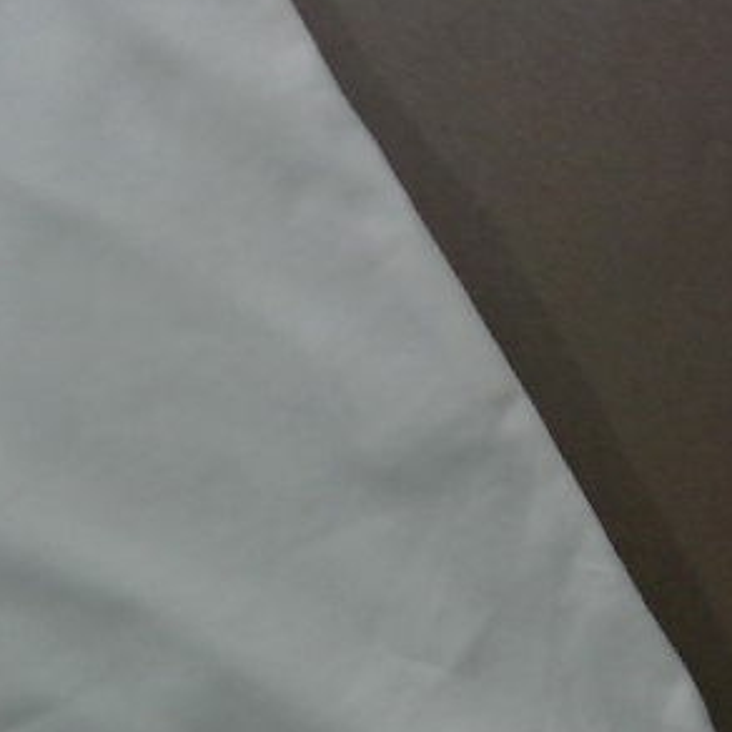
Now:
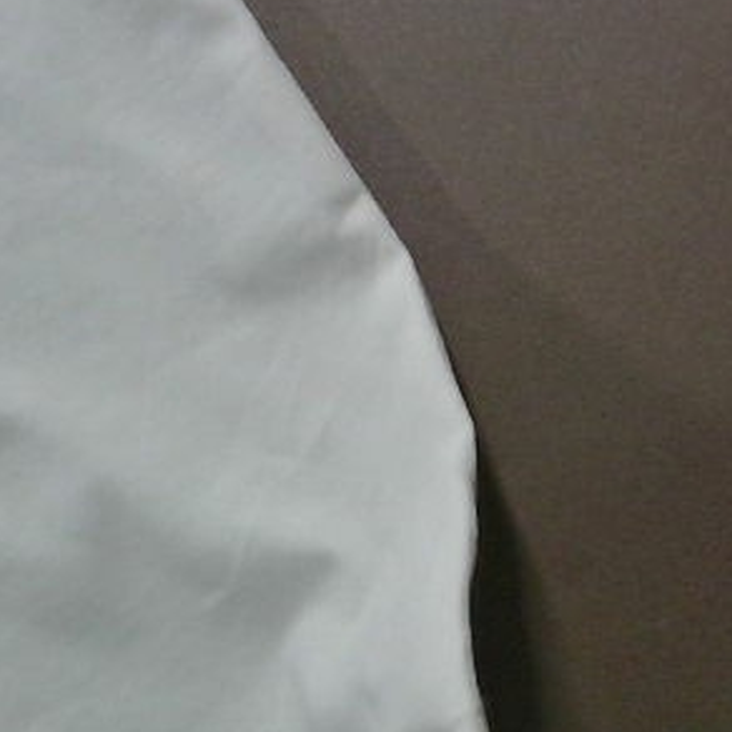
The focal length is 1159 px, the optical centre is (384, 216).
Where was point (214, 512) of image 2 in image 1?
[345, 719]
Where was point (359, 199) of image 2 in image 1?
[518, 403]
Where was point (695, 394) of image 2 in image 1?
out of view
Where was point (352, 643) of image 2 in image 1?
out of view
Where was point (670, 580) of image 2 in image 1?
out of view
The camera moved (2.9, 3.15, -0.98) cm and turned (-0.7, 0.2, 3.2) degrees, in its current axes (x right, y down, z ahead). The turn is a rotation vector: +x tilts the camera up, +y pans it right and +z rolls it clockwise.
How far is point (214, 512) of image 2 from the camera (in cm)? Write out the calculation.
In image 1: (345, 719)
Lens distortion: small
Without the rotation = (345, 719) rotated by (0.7, -0.2, -3.2) degrees = (369, 704)
Shift in y = 704 − 512 = 192 px
Pixels from centre = 704 − 216 = 488 px
Depth = (focal length × move down − pixels from centre × move ahead) / shift = (1159 × 3.15 − 488 × (-0.98)) / 192 = (3650.85 − (-478.24)) / 192 = 4129.09 / 192 = 21.5 cm
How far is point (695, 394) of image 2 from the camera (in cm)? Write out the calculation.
In image 1: out of view, so can't triangulate
Depth ≈ 20.6 cm
